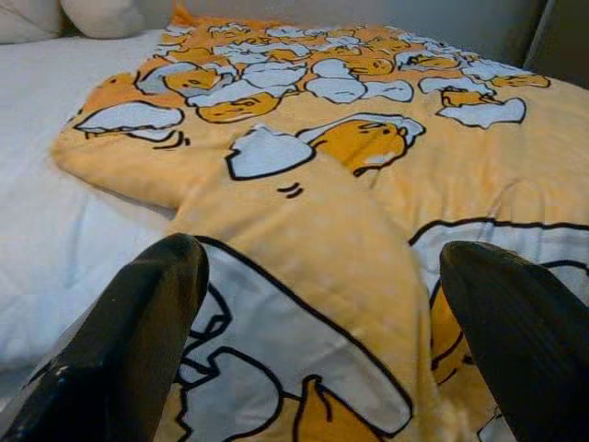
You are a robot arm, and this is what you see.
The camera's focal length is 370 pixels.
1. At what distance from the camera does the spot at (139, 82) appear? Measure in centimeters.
Around 68.0 centimeters.
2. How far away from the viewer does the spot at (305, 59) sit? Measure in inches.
Around 33.0 inches.
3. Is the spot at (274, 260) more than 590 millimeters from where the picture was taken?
No.
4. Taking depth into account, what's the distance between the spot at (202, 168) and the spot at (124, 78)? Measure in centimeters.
Around 45.1 centimeters.
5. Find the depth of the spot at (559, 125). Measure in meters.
Around 0.524 meters.
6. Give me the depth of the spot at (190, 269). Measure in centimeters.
Around 9.3 centimeters.
